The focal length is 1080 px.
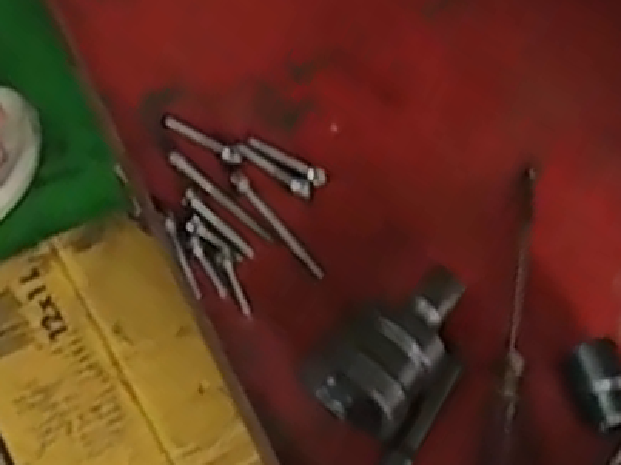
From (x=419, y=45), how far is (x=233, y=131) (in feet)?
0.435

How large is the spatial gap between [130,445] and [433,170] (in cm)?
23.5

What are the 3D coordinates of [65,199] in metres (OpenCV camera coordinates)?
(-0.164, -0.022, 0.718)

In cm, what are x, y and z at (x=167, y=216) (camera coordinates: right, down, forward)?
(-7.2, -0.8, 54.1)

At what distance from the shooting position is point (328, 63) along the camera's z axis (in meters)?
0.613

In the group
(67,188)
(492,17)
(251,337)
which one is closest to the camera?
(251,337)

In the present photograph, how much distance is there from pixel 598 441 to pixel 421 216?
0.145 m

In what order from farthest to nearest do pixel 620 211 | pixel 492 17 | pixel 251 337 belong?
pixel 492 17, pixel 620 211, pixel 251 337

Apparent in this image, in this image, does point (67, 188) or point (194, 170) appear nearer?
point (194, 170)

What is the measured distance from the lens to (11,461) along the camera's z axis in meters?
0.606

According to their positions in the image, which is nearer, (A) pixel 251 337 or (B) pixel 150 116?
(A) pixel 251 337

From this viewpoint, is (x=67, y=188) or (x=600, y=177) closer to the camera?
(x=600, y=177)

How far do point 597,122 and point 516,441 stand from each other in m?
0.208

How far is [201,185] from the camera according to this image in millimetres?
555

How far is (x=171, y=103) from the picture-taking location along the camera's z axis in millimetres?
588

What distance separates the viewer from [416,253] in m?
0.552

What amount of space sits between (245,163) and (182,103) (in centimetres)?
5.3

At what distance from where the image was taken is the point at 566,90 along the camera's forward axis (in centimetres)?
62.3

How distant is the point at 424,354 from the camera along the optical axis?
1.575 feet

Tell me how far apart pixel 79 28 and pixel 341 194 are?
0.217 metres

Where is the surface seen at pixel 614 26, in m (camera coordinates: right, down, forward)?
(0.177, -0.120, 0.632)

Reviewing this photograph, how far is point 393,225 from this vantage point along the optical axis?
1.845 ft

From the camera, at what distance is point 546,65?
63.0 centimetres
